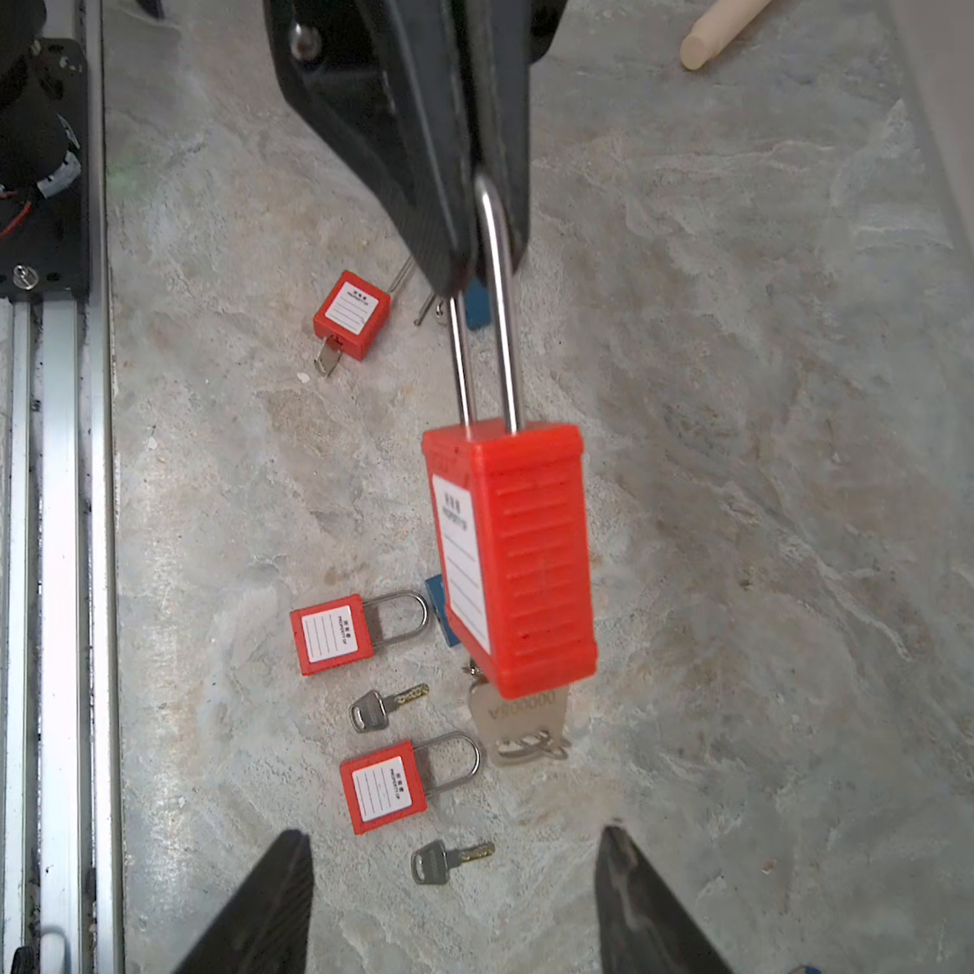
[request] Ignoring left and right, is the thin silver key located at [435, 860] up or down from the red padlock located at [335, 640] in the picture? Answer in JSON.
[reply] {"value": "down"}
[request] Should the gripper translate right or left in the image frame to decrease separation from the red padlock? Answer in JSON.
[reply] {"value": "left"}
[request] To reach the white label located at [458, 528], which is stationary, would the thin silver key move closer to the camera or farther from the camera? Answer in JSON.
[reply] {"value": "closer"}
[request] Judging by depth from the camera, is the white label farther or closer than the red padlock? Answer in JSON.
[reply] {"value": "closer"}
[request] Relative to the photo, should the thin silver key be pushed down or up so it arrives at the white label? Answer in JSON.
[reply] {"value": "up"}
